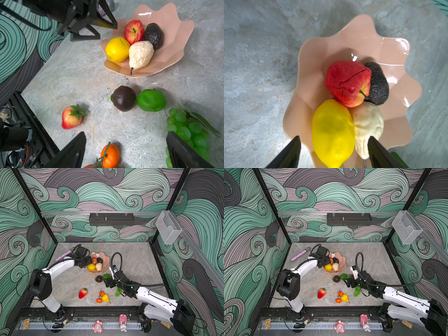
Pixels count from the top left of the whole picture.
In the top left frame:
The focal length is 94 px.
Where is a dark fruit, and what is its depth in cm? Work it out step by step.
Location: (123, 98)
Edge pixels: (112, 98), (136, 98)
Apparent span = 136 - 112 = 24 px
Real span: about 5.6 cm
Depth = focal length * real span / apparent span = 94 * 5.6 / 24 = 21.9 cm
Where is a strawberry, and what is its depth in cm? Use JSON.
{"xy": [71, 117], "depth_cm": 25.4}
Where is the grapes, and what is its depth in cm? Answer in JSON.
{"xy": [188, 131], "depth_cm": 14.9}
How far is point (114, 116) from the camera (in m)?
0.265
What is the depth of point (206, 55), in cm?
24.8
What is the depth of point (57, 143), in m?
0.289
